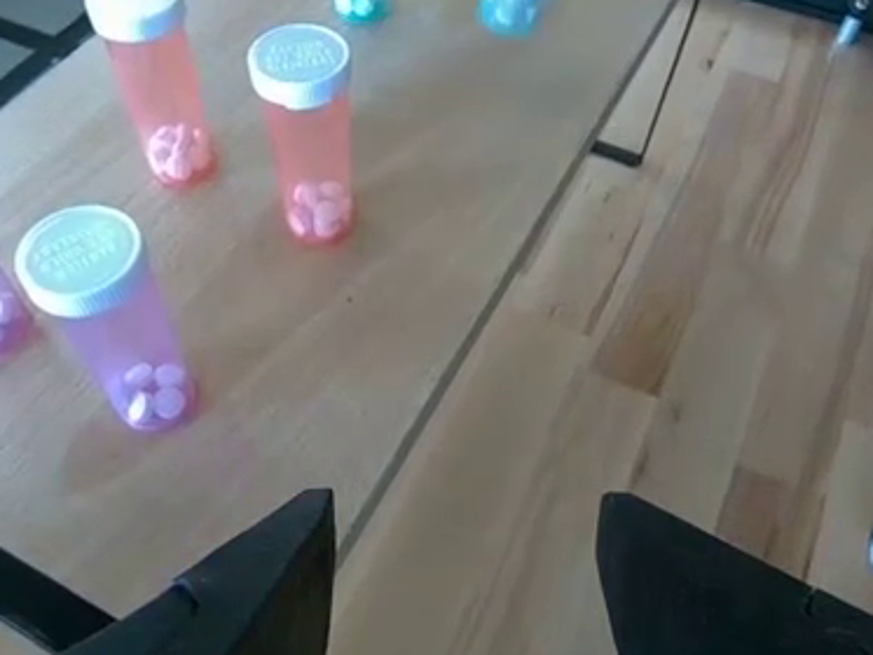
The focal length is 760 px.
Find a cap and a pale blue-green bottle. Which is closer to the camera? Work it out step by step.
Cap: pixel (300, 52), depth ≈ 19.7 cm
Pale blue-green bottle: pixel (363, 8), depth ≈ 30.3 cm
Compare the depths: 19.7 < 30.3
Closer: cap
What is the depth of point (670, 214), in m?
0.452
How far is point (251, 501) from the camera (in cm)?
19.5
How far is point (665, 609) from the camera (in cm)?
8.5
